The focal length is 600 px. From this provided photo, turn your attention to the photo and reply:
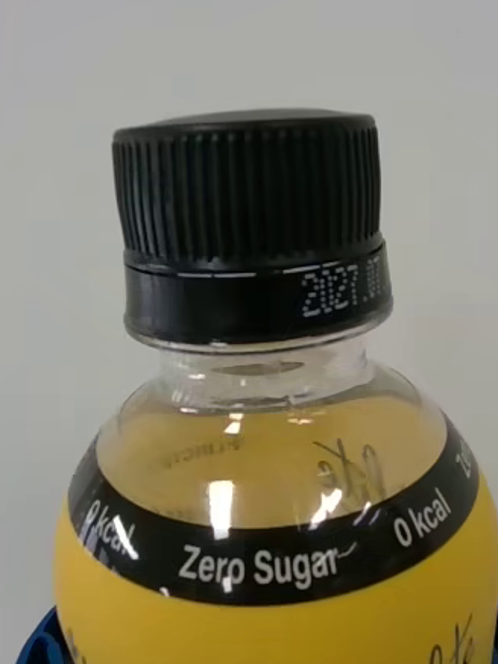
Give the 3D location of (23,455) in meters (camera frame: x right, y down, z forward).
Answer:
(-0.122, 0.068, 0.329)

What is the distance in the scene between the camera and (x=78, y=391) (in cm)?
31.8

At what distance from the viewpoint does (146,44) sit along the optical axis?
0.286 m

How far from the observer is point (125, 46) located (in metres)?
0.287

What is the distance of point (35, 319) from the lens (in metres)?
0.315

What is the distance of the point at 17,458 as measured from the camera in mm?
330

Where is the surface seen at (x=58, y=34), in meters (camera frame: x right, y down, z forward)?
(-0.089, -0.140, 0.293)

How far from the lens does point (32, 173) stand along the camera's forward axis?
297mm

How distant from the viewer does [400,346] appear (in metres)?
0.287

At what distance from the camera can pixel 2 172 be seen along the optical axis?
0.299 metres

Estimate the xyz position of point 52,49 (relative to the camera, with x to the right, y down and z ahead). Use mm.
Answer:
(-92, -132, 292)

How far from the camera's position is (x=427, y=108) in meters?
0.269

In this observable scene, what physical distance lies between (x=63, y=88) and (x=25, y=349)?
0.130 m
